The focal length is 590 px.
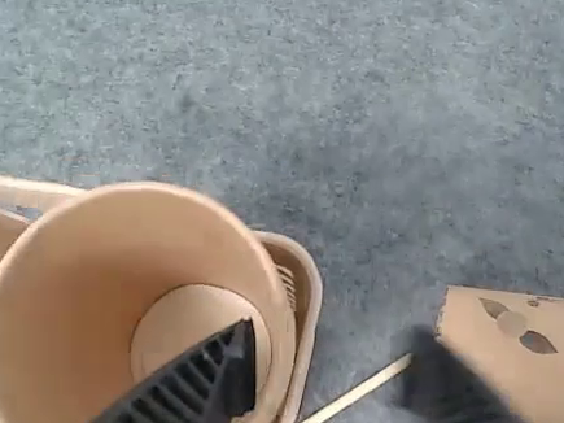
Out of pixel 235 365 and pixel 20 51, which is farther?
pixel 20 51

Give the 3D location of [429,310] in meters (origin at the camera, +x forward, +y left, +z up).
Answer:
(0.321, -0.081, -0.055)

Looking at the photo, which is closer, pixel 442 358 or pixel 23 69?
pixel 442 358

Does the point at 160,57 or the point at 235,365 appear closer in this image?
the point at 235,365

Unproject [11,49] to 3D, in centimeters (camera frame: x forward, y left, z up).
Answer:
(39.3, 17.7, 10.5)

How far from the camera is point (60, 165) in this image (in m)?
0.367

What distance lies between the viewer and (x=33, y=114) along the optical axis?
0.379 meters

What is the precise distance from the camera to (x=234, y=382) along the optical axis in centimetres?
11.6

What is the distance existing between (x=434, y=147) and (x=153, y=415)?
0.925 feet

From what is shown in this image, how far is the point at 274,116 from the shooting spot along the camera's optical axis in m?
0.362

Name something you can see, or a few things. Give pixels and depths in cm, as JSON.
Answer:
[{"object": "chopstick", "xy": [354, 397], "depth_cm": 31.1}, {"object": "single paper cup", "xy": [552, 366], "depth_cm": 25.1}]

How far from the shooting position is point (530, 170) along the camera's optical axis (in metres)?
0.338

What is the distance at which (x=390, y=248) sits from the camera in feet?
1.091

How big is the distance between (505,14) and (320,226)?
17.2 cm

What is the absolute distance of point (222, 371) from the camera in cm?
11.2

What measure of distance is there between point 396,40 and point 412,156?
0.075 m

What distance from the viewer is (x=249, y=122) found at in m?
0.363

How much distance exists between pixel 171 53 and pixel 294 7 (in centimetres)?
8.3
